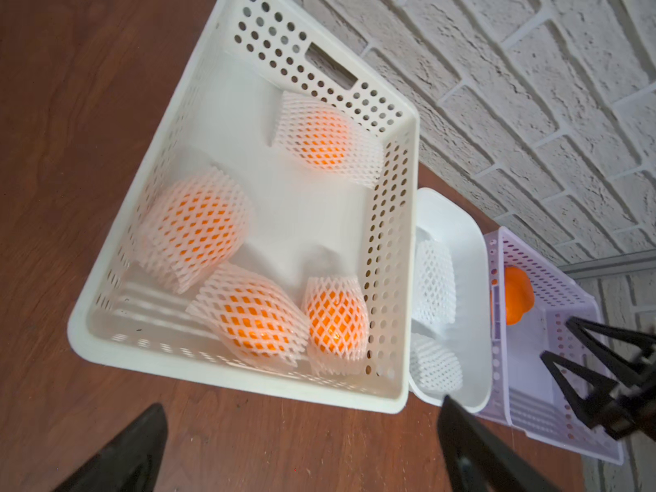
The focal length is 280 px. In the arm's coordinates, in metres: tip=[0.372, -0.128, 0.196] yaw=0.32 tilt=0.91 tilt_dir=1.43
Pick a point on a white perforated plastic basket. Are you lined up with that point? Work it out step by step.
White perforated plastic basket: pixel (240, 379)
Where the gripper would land, going straight down: (227, 382)
Error right in the picture ≈ 0.008 m
Error up in the picture ≈ 0.002 m
Picture right, in the arm's axes = (cos(yaw), sin(yaw)) = (cos(0.32), sin(0.32)) = (0.949, 0.315)
Picture up, in the arm's axes = (-sin(yaw), cos(yaw)) = (-0.315, 0.949)
Move = error right * picture right + error up * picture up = 0.008 * (0.949, 0.315) + 0.002 * (-0.315, 0.949) = (0.007, 0.004) m
Target = tip + move = (0.372, -0.128) + (0.007, 0.004) = (0.379, -0.124) m
Distance to move = sqrt(0.007^2 + 0.004^2) = 0.008 m
Lined up (within 0.02 m)? 0.008 < 0.02, so yes
